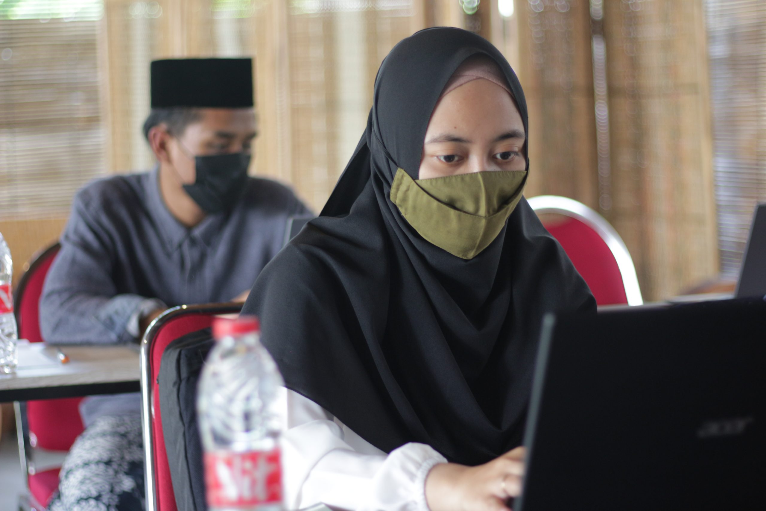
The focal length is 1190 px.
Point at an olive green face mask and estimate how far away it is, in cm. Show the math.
Position in the image: (458, 207)
Opposite edges: (400, 210), (518, 202)
Span in pixels = √((518 − 400)² + (210 − 202)²) = 118 px
Physical span ≈ 13.4 cm
Distance from the camera = focal length × physical span / span in pixels = 1190 × 13.4 / 118 = 135.1 cm
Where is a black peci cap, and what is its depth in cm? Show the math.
Position in the image: (202, 83)
Opposite edges: (152, 83), (252, 82)
Span in pixels = √((252 − 152)² + (83 − 82)²) = 100 px
Physical span ≈ 17.8 cm
Distance from the camera = focal length × physical span / span in pixels = 1190 × 17.8 / 100 = 211.8 cm
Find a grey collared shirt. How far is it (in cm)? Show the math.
Position in the image: (155, 256)
Opposite edges: (42, 295), (304, 207)
Span in pixels = √((304 − 42)² + (295 − 207)²) = 276 px
Physical span ≈ 48.5 cm
Distance from the camera = focal length × physical span / span in pixels = 1190 × 48.5 / 276 = 209.1 cm
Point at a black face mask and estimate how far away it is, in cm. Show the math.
Position in the image: (219, 181)
Opposite edges: (197, 204), (245, 153)
Span in pixels = √((245 − 197)² + (204 − 153)²) = 70 px
Physical span ≈ 12.2 cm
Distance from the camera = focal length × physical span / span in pixels = 1190 × 12.2 / 70 = 207.4 cm
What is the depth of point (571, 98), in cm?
278.2
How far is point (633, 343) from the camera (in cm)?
100.3
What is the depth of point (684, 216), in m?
2.672
